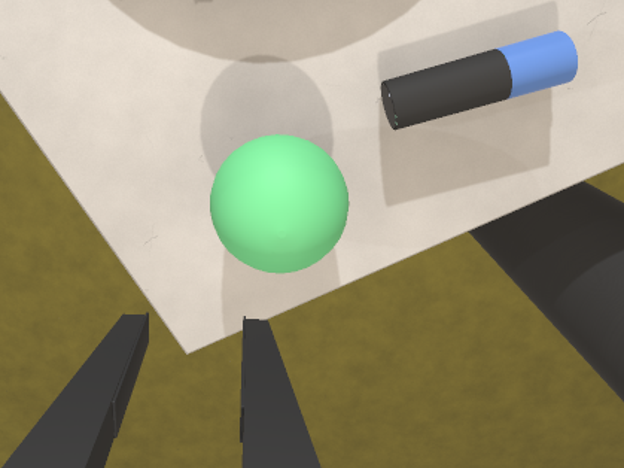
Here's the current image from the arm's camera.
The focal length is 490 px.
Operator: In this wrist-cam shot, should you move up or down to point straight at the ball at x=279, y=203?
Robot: Move the hand up.
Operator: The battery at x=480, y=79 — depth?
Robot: The depth is 18.9 cm.
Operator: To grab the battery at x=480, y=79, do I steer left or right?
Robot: Easy: right.
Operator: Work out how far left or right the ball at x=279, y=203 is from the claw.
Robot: Close to 2.4 cm right.
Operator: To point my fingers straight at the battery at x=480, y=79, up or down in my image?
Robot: I'd say up.
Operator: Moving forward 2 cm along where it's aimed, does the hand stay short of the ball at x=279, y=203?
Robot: Yes.
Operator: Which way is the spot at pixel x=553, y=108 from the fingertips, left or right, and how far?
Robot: Around 14.6 cm right.
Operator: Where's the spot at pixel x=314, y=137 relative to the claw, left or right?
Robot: The answer is right.
